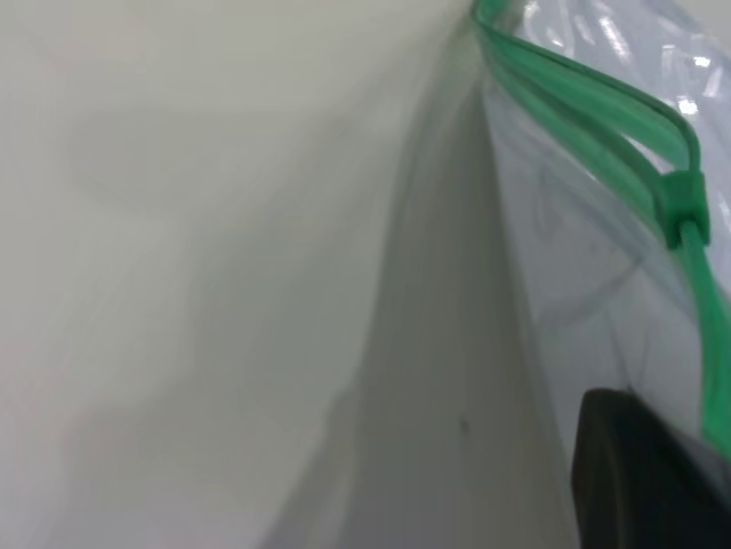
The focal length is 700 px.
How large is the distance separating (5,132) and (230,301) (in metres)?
0.080

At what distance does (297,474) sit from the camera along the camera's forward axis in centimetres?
19.8

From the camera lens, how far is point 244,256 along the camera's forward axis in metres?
0.216

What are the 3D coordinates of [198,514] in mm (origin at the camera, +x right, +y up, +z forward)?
(-46, -61, 185)

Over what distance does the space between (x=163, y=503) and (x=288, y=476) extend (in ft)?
0.110

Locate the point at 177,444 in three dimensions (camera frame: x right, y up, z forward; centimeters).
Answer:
(-5.3, -4.4, 19.0)

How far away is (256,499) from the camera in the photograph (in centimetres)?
19.1

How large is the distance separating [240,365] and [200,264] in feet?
0.107

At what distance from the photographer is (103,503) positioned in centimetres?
17.8

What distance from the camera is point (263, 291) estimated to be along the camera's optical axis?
217 mm

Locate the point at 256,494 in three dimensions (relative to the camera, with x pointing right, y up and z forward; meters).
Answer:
(-0.032, -0.058, 0.192)

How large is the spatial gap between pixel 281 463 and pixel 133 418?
1.66 inches

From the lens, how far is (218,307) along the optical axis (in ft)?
0.675

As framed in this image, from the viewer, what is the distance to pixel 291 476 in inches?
7.76

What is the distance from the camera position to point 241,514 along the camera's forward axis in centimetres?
18.9

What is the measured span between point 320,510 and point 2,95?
15.2 centimetres

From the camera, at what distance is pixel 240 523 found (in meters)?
0.187
